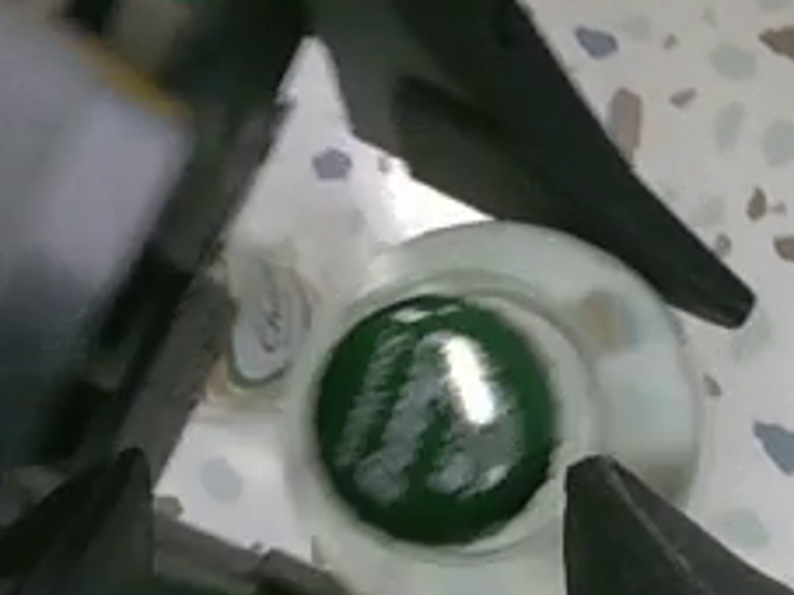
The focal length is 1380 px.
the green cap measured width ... 0.027 meters.
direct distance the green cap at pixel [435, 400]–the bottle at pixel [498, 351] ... 0.009 meters.
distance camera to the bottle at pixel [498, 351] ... 0.151 meters.
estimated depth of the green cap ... 0.151 meters.
